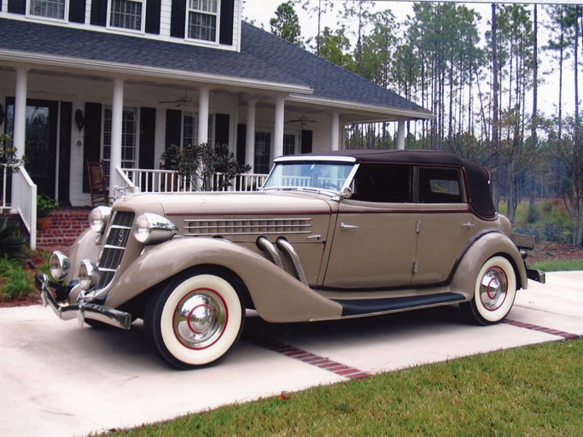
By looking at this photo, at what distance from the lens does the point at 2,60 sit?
1152 centimetres

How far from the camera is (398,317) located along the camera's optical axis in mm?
7066

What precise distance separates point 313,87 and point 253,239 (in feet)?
38.2

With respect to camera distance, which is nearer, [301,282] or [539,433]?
[539,433]

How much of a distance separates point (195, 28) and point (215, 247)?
39.3 ft

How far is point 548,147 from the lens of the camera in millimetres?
20516

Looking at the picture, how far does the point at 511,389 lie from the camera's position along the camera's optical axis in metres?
4.51

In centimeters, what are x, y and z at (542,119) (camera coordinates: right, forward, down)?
(793, 2094, -311)

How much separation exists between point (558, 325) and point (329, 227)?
278cm

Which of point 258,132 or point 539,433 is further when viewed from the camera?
point 258,132

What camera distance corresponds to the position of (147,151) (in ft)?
49.2

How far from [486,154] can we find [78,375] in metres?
19.1

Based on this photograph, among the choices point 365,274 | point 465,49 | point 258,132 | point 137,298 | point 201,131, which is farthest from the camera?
point 465,49

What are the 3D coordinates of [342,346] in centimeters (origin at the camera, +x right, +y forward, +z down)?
(44, 573, 111)

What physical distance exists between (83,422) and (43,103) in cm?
1126

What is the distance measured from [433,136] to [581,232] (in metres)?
13.4

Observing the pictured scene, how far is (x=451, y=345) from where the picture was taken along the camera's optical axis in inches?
232

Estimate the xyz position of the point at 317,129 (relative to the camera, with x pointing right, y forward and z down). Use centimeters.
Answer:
(74, 1845, -248)

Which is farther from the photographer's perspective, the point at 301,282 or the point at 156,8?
the point at 156,8

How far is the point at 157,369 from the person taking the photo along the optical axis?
191 inches

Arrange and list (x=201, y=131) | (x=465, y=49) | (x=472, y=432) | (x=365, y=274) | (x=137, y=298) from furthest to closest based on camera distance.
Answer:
(x=465, y=49)
(x=201, y=131)
(x=365, y=274)
(x=137, y=298)
(x=472, y=432)

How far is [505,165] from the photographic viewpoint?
24.1 meters

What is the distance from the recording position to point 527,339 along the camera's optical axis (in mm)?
6129
